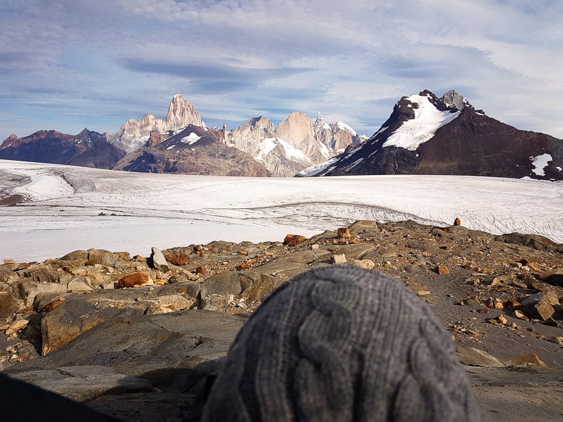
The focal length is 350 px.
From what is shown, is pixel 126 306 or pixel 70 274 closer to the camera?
pixel 126 306

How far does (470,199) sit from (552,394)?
25.3 m

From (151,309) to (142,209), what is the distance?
18270 mm

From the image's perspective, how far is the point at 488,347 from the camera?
5.84 metres

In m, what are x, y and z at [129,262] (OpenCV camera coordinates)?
(-4.37, 1.49, 9.91)

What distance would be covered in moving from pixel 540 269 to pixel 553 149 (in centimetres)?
8588

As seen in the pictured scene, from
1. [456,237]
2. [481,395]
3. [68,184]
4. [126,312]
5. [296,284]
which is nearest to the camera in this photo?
[296,284]

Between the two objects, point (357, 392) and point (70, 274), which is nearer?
point (357, 392)

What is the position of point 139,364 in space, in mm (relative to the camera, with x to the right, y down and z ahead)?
(-1545, 1679, 3771)

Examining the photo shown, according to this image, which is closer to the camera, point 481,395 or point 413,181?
point 481,395

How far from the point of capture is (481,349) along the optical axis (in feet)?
18.8

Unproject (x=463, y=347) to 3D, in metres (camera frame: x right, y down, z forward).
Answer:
(2.86, 2.15, 5.45)

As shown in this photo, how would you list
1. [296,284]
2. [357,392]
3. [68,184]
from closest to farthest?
1. [357,392]
2. [296,284]
3. [68,184]

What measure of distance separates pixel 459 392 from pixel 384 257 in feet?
30.5

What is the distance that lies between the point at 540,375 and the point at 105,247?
13151 mm

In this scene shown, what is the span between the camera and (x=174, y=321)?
5367mm

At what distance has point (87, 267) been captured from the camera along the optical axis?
30.0 ft

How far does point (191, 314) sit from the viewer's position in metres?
5.78

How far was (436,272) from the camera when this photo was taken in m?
9.42

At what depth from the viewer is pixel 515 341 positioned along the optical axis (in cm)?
607

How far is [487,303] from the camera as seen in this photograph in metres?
7.53

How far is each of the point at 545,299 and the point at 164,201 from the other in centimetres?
2436

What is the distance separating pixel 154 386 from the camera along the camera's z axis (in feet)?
11.3
